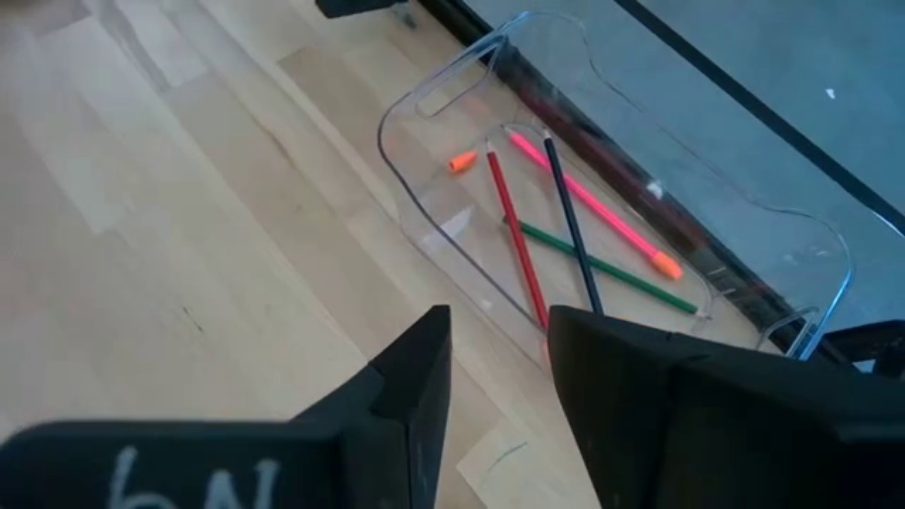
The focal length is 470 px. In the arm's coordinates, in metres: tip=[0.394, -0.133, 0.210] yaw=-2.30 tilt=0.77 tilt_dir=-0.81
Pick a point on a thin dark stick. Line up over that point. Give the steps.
Thin dark stick: pixel (547, 140)
Spot straight below the gripper: (444, 408)
Offset right in the picture ~ 0.081 m
Offset up in the picture ~ 0.209 m
Picture right, in the arm's axes = (cos(yaw), sin(yaw)) = (cos(-2.30), sin(-2.30)) = (-0.666, -0.746)
Picture up, in the arm's axes = (-sin(yaw), cos(yaw)) = (0.746, -0.666)
Move = offset right * picture right + offset up * picture up = 0.081 * (-0.666, -0.746) + 0.209 * (0.746, -0.666) = (0.102, -0.200) m
Goal = tip + move = (0.394, -0.133) + (0.102, -0.200) = (0.496, -0.333) m
Distance to move = sqrt(0.102**2 + (-0.200)**2) = 0.225 m
Already lined up (within 0.02 m)? 0.225 >= 0.02, so no
